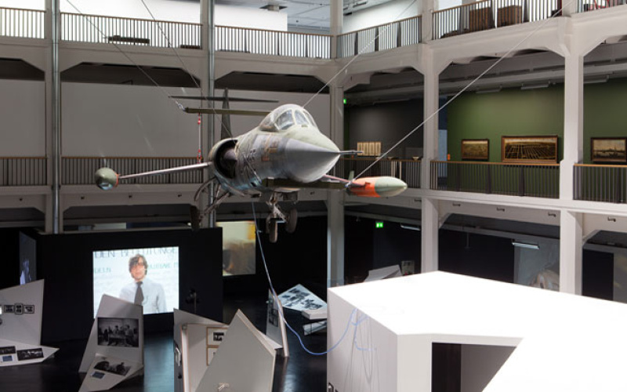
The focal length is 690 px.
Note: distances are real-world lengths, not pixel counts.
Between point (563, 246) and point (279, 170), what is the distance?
9.06 m

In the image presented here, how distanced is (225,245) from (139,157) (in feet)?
22.1

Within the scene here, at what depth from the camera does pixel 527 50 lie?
69.3 feet

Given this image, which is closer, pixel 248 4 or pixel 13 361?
pixel 13 361

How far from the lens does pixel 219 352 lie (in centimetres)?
1243

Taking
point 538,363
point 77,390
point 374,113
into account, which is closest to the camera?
point 538,363

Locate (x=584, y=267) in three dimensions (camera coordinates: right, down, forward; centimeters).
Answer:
(817, 216, 2091)

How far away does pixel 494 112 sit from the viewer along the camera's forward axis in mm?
24609

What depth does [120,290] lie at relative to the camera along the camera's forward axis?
21.4 metres

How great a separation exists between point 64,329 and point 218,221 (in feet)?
25.3

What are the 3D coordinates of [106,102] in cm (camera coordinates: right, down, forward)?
(-661, -298, 2208)

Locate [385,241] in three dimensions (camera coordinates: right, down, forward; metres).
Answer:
(3.01, 1.87, 28.73)

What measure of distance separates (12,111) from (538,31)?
49.9ft

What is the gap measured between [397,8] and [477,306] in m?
22.4

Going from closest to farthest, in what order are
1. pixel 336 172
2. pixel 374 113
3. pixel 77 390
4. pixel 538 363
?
1. pixel 538 363
2. pixel 77 390
3. pixel 336 172
4. pixel 374 113

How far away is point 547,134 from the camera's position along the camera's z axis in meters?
22.6

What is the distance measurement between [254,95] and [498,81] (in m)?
8.22

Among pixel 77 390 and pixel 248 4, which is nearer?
pixel 77 390

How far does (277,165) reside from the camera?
38.6ft

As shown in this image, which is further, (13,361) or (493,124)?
(493,124)

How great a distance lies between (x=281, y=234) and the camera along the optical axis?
2867 cm

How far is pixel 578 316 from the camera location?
9.14 meters

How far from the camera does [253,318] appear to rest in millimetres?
23391
